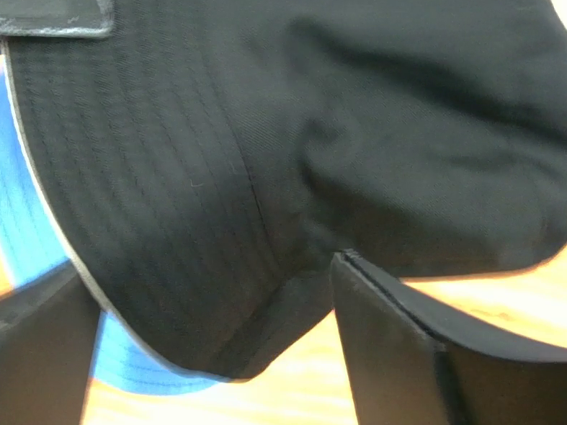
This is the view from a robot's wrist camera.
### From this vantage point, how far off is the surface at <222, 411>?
About 13.5 in.

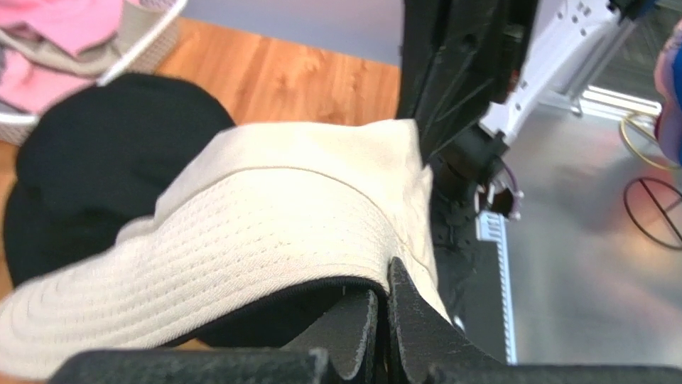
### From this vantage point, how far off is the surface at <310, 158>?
About 5.0 in.

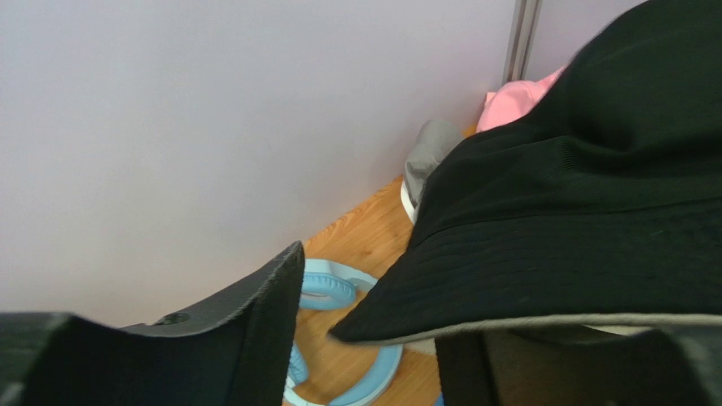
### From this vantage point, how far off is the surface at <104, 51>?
About 11.7 in.

